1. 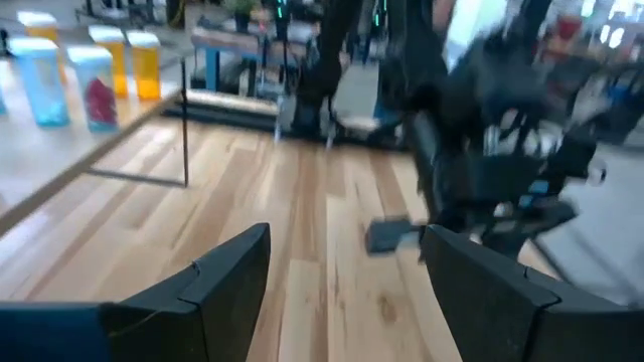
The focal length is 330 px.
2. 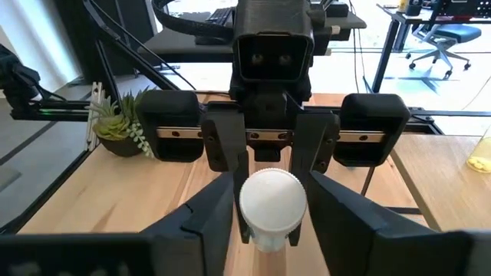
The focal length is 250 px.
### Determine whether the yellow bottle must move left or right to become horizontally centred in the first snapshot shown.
Right

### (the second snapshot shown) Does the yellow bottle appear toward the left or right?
Right

